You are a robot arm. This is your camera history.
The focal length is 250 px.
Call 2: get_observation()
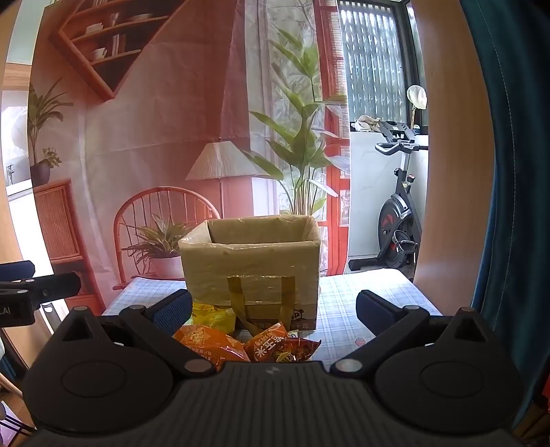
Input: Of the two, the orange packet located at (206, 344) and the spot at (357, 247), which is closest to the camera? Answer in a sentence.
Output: That's the orange packet located at (206, 344).
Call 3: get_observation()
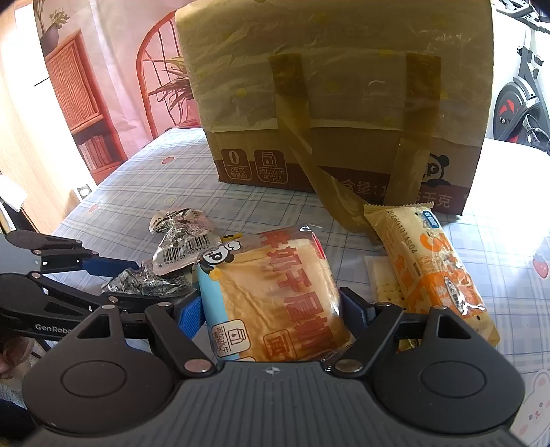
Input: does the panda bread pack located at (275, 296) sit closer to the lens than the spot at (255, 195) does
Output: yes
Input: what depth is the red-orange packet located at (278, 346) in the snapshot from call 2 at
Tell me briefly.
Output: Depth: 15.1 inches.
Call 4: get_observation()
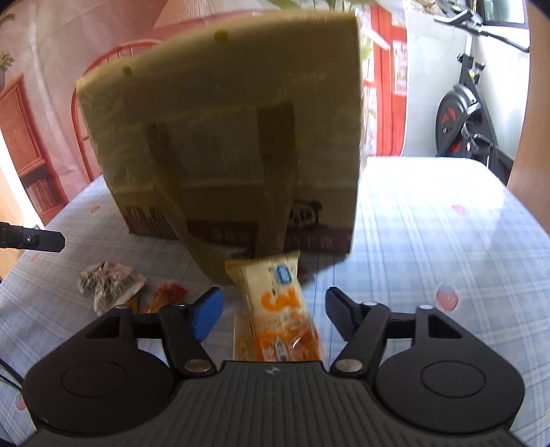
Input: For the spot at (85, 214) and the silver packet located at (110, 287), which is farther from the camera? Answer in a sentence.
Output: The spot at (85, 214) is the more distant one.
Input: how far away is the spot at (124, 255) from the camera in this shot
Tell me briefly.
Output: Close to 11.8 inches.
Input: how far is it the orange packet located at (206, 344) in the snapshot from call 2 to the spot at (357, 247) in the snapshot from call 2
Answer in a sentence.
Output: It's about 72.5 inches.
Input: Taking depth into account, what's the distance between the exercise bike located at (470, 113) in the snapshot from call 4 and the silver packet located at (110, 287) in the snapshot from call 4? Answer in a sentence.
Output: That's roughly 52.6 inches.
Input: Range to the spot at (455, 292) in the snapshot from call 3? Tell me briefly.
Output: Close to 4.4 inches.
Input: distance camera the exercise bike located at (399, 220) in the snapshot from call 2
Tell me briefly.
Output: Looks like 56.3 inches.
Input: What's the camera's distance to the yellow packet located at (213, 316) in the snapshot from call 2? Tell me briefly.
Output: Somewhere near 20.0 inches.
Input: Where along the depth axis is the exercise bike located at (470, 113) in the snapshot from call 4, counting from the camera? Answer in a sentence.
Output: It's roughly 31.5 inches from the lens.
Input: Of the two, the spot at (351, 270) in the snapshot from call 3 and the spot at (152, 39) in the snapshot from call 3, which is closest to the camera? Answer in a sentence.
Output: The nearer one is the spot at (351, 270) in the snapshot from call 3.
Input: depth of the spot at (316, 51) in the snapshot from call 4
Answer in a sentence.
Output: Its depth is about 5.5 inches.
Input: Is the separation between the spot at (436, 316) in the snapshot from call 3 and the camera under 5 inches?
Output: yes
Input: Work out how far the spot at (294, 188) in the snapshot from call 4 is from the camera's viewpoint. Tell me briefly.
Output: Roughly 8.2 inches.
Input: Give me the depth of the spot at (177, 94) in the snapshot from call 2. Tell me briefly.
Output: About 28.0 inches.
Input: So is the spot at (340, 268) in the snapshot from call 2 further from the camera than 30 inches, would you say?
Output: yes
